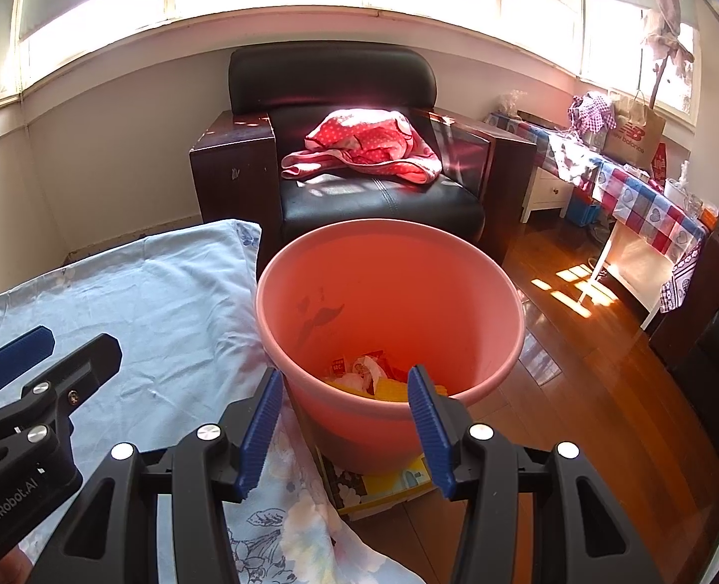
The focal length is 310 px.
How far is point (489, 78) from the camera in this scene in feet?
4.146

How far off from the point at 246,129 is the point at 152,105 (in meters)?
0.693

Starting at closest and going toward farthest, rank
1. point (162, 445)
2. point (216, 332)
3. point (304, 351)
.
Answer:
point (162, 445) < point (216, 332) < point (304, 351)

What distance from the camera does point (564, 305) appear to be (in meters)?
1.018

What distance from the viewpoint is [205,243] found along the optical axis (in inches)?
13.77

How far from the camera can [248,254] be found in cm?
37.4

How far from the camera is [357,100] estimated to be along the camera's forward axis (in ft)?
3.216

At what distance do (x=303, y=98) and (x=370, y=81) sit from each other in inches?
10.36

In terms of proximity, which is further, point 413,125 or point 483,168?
point 413,125

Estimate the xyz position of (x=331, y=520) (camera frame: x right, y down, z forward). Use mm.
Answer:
(-17, 153, 165)

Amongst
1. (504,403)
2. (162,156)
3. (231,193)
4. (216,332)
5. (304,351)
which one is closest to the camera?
(216,332)

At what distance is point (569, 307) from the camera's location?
1011 mm

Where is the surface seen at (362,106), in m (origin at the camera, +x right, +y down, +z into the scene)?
(0.017, -0.685, 0.996)

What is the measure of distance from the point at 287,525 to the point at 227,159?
606mm

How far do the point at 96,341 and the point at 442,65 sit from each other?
1.627m

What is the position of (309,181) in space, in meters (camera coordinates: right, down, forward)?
(-0.135, -0.302, 0.796)

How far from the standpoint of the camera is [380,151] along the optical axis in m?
0.888

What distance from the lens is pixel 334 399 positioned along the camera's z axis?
0.173 meters

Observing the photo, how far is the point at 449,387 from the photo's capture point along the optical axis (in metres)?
0.364

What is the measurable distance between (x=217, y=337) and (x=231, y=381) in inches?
2.07

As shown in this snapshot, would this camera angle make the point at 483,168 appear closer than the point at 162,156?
Yes

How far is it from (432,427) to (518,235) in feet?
5.083

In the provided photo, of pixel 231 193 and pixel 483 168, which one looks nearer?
pixel 231 193
